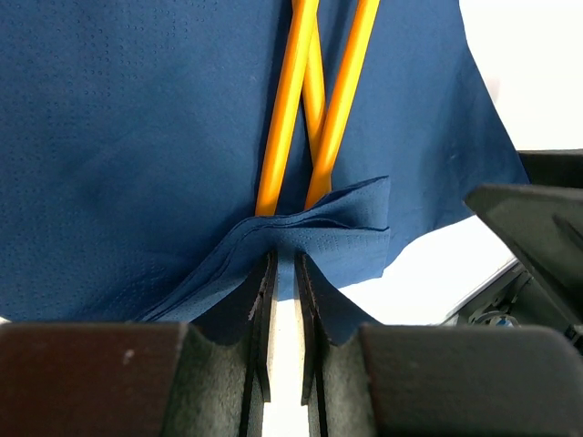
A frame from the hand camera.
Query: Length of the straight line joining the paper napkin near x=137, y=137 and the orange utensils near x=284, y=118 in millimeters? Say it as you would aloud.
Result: forty-six millimetres
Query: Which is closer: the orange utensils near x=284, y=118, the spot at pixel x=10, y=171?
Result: the spot at pixel x=10, y=171
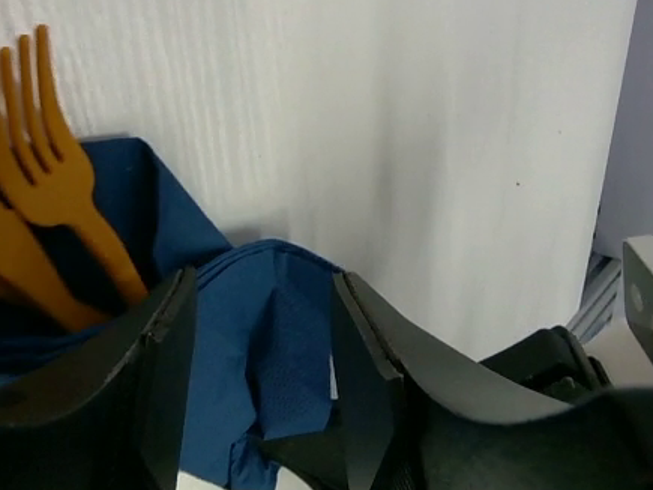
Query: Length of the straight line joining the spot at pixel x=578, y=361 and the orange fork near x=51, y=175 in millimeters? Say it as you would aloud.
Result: one hundred ninety-six millimetres
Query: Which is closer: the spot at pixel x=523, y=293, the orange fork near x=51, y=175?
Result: the orange fork near x=51, y=175
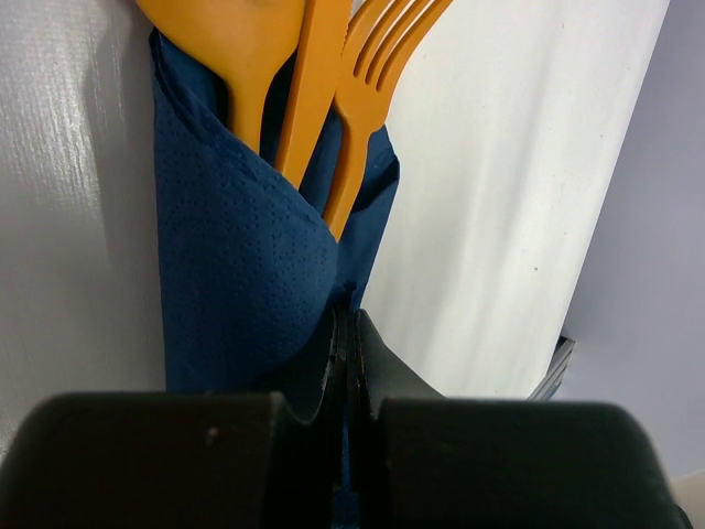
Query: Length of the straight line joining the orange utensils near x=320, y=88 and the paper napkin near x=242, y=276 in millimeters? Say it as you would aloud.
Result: forty-six millimetres
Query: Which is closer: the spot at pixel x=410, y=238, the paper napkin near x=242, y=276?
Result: the paper napkin near x=242, y=276
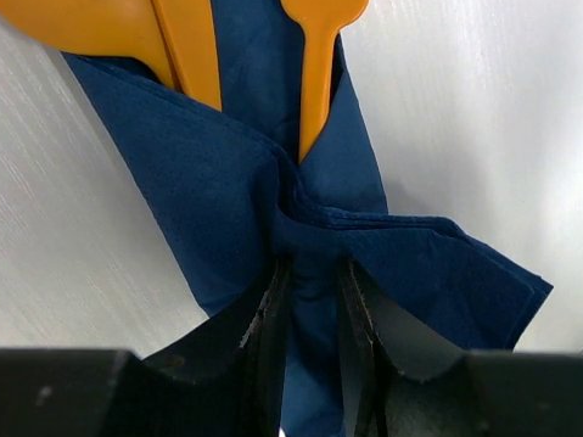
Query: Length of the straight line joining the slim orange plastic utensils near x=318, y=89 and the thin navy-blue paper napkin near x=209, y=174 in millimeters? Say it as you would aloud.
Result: thirty-seven millimetres
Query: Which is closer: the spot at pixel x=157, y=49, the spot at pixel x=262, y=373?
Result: the spot at pixel x=262, y=373
